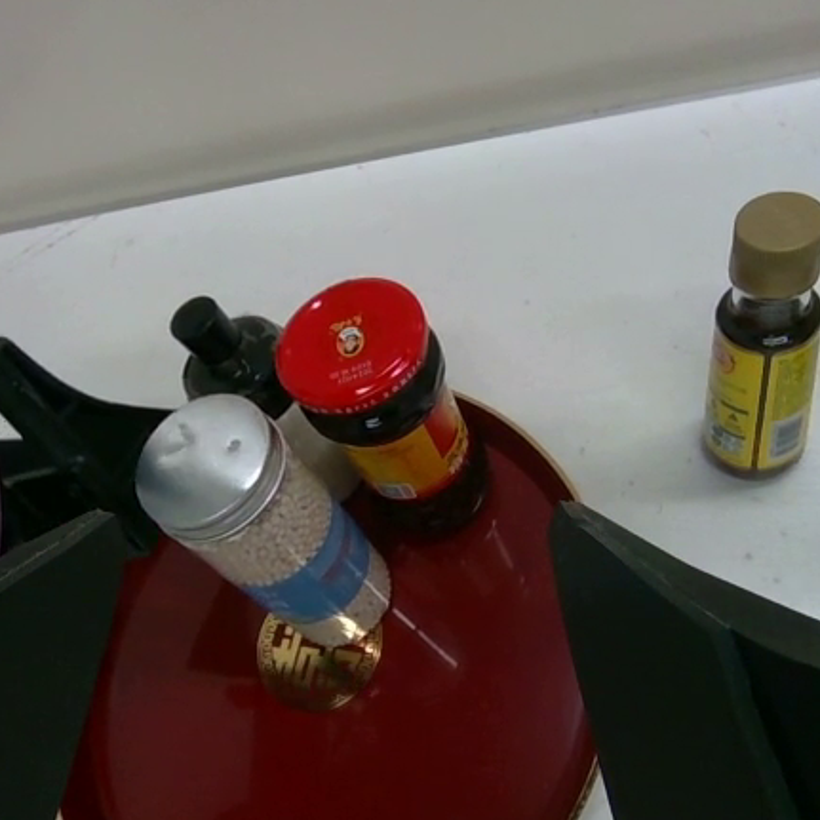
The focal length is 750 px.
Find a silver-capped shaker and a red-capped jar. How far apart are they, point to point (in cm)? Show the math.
Silver-capped shaker: at (257, 516), depth: about 27.6 cm
Red-capped jar: at (366, 392), depth: about 29.3 cm
Offset across the image: about 6.1 cm
Depth offset = 29.3 - 27.6 = 1.7 cm
Distance = sqrt(offset across the image^2 + depth offset^2) = sqrt(6.1^2 + 1.7^2) = 6.3 cm
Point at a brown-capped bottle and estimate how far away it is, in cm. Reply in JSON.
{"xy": [765, 335], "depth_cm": 27.8}
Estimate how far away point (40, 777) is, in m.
0.110
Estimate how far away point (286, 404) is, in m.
0.359
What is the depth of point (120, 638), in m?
0.435
